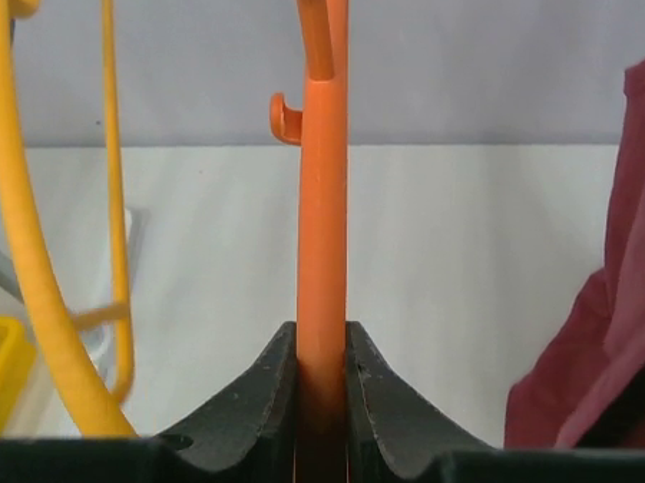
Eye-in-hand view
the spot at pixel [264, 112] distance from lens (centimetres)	74.2
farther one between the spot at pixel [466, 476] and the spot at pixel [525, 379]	spot at pixel [525, 379]
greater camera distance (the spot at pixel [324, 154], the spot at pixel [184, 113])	spot at pixel [184, 113]
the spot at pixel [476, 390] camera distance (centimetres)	56.9
